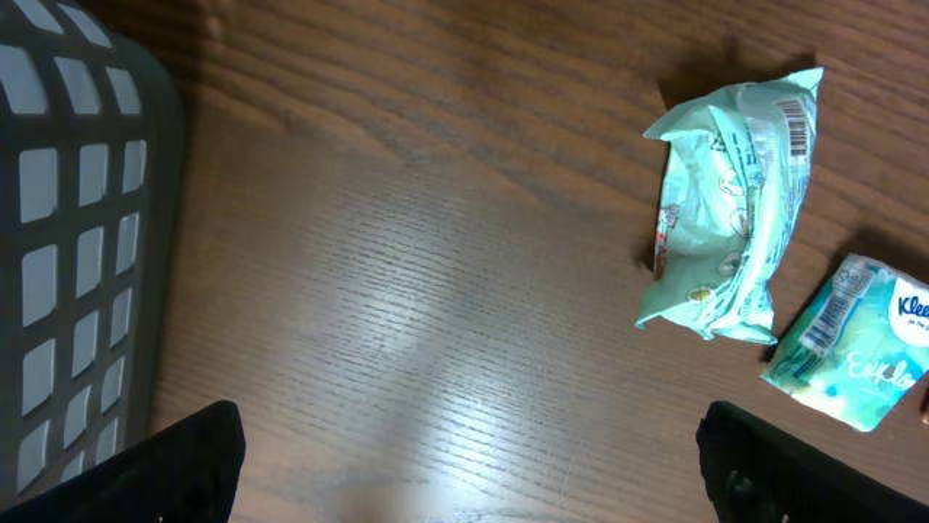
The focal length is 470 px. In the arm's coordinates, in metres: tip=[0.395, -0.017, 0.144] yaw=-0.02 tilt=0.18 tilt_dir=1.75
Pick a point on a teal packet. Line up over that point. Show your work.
Teal packet: at (741, 132)
Going straight down, the gripper lands at: (477, 246)
Offset right in the image: about 0.103 m
Offset up in the image: about 0.058 m
Image right, in the arm's axes = (cos(yaw), sin(yaw)) = (cos(-0.02), sin(-0.02)) = (1.000, -0.020)
Image up, in the arm's axes = (-sin(yaw), cos(yaw)) = (0.020, 1.000)
Move = offset right * image right + offset up * image up = 0.103 * (1.000, -0.020) + 0.058 * (0.020, 1.000) = (0.104, 0.056) m
New position = tip + move = (0.395, -0.017) + (0.104, 0.056) = (0.499, 0.039) m
Length of the move = sqrt(0.104^2 + 0.056^2) = 0.118 m
Lined up to begin with (within 0.02 m)? 0.118 >= 0.02, so no
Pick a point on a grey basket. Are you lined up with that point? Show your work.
Grey basket: at (92, 118)
Going straight down, the gripper lands at: (477, 246)
Offset right in the image: about -0.130 m
Offset up in the image: about 0.061 m
Image right, in the arm's axes = (cos(yaw), sin(yaw)) = (cos(-0.02), sin(-0.02)) = (1.000, -0.020)
Image up, in the arm's axes = (-sin(yaw), cos(yaw)) = (0.020, 1.000)
Move = offset right * image right + offset up * image up = -0.130 * (1.000, -0.020) + 0.061 * (0.020, 1.000) = (-0.129, 0.064) m
New position = tip + move = (0.395, -0.017) + (-0.129, 0.064) = (0.266, 0.047) m
Length of the move = sqrt((-0.129)^2 + 0.064^2) = 0.144 m
Lined up (within 0.02 m)? 0.144 >= 0.02, so no
